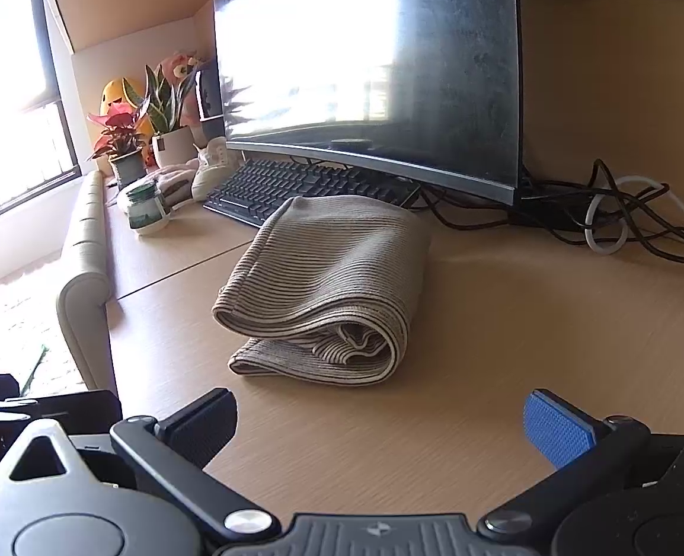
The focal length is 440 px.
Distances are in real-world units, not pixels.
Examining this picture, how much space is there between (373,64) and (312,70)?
0.452 ft

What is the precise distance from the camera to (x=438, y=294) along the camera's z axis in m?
0.403

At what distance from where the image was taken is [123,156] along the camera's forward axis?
115.1 centimetres

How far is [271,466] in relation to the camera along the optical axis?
10.43 inches

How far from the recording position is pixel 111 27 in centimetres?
143.6

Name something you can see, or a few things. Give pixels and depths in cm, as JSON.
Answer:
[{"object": "folded beige garment", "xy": [326, 290], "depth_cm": 32.4}]

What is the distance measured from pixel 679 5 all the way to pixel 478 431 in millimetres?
434

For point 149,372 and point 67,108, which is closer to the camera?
point 149,372

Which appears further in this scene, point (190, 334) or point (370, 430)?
point (190, 334)

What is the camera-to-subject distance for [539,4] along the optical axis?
16.38 inches

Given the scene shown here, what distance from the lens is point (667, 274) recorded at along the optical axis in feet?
1.142

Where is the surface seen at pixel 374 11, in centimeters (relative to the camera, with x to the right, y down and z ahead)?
(2.9, -28.1, 40.7)

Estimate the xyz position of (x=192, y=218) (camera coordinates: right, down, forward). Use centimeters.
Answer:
(-27.7, -11.0, 78.7)

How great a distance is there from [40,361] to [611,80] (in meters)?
2.286

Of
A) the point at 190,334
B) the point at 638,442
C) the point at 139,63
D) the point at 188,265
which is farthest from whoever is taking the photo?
the point at 139,63

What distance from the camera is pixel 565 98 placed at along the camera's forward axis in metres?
0.444

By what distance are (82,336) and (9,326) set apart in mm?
2323

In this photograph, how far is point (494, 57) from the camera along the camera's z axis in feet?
1.007
